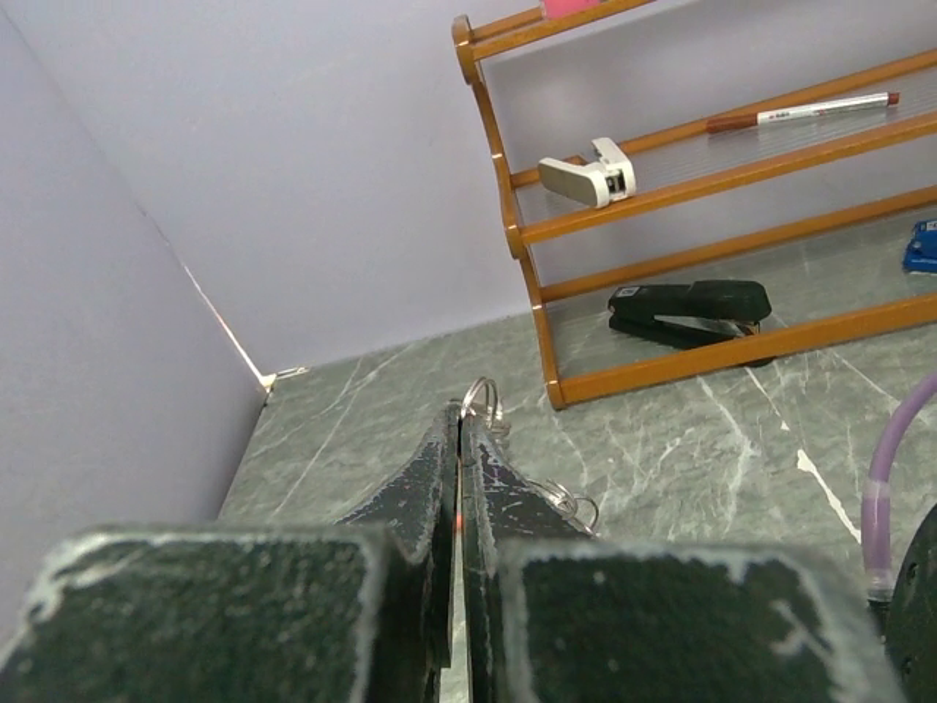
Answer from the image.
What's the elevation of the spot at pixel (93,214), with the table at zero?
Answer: Its height is 26.5 centimeters.
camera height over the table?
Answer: The camera is at 36.2 centimeters.
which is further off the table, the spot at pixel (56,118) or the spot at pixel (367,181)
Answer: The spot at pixel (56,118) is higher.
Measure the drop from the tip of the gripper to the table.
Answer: I'd estimate 26.2 centimeters.
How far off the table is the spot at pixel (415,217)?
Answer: It's 14.0 centimeters up.
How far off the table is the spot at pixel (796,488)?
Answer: It's 0.0 centimeters up.
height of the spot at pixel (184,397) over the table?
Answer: Its height is 7.7 centimeters.
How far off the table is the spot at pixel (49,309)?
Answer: Its height is 23.0 centimeters.
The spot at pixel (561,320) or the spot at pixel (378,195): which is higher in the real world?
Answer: It's the spot at pixel (378,195).
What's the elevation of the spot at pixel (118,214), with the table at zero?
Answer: It's 25.2 centimeters up.
